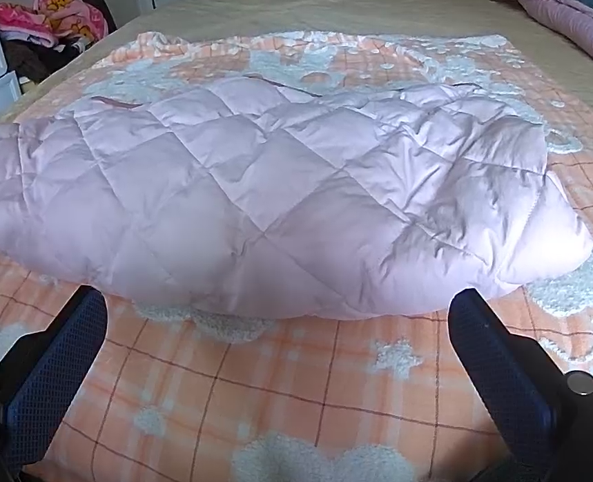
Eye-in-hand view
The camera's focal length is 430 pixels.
distance camera the point at (47, 206)
approx. 29.5 centimetres
depth from camera for the point at (407, 154)
approx. 31.0 centimetres
The point at (47, 206) and the point at (327, 294): distance?
approx. 22.6 centimetres
So is the point at (327, 294) further from the camera than 50 centimetres, would you say?
nope
